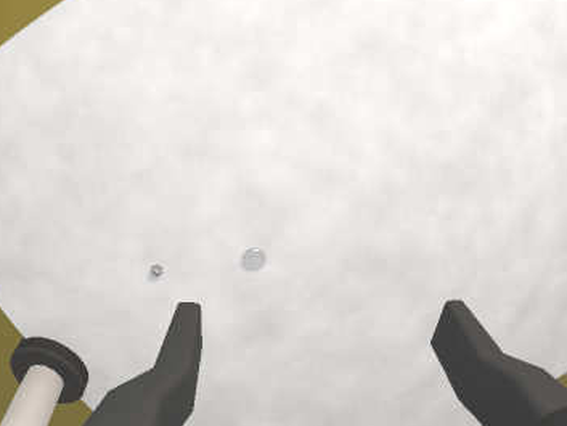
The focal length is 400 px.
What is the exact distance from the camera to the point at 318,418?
44.5 cm

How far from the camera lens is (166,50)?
26.7cm

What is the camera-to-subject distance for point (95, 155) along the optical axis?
290 mm

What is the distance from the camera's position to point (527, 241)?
1.256 ft

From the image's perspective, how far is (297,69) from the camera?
0.286 metres

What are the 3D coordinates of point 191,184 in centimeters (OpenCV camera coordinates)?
(-7.2, -2.3, 31.0)

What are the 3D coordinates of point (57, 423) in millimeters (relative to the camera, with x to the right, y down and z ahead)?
(-950, 951, 1393)

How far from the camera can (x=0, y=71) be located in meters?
0.251

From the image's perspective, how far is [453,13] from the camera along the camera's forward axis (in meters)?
0.282

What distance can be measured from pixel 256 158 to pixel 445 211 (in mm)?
181

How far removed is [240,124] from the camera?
0.297 m
